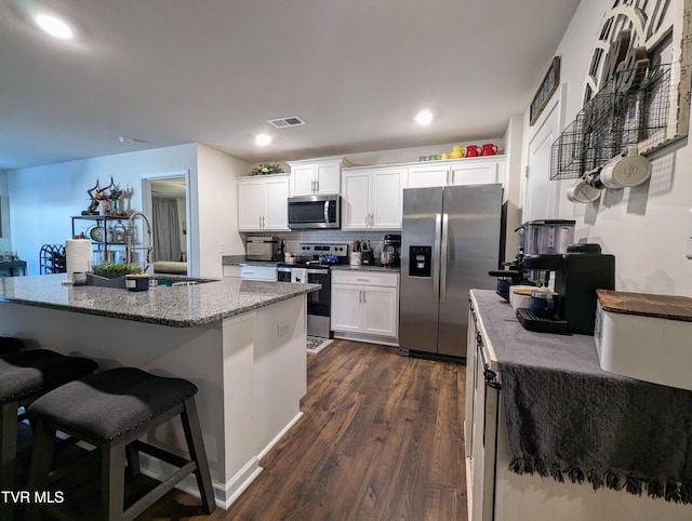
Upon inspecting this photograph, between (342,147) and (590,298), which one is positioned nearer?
(590,298)

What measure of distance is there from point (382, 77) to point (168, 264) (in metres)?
4.67

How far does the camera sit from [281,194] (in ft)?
13.6

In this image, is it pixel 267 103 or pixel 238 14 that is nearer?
pixel 238 14

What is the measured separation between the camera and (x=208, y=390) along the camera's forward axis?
1312 millimetres

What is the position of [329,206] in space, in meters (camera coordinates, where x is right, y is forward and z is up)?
(-0.22, 3.75, 0.70)

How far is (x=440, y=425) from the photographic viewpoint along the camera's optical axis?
194cm

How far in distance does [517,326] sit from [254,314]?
1.17m

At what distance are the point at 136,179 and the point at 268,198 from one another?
6.42 ft

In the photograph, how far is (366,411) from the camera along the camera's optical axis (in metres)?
2.10

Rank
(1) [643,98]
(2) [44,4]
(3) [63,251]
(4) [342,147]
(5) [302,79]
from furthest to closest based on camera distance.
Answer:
(3) [63,251] > (4) [342,147] > (5) [302,79] > (2) [44,4] > (1) [643,98]

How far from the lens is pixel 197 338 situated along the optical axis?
131 centimetres

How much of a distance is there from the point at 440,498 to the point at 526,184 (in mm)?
2559

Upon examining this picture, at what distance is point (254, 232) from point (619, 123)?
4333 millimetres

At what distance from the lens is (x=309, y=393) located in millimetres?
2336

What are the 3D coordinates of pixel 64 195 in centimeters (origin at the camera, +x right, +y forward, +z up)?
(-468, 477, 109)

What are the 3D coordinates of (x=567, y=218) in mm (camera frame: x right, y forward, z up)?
(1250, 1620, 235)

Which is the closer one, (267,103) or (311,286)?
(311,286)

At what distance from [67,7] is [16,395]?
200cm

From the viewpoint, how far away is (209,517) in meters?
1.27

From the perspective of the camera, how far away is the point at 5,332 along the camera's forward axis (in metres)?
1.91

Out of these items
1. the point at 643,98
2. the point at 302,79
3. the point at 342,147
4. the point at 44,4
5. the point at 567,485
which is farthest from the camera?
the point at 342,147

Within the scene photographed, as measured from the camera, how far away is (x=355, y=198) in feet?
12.3
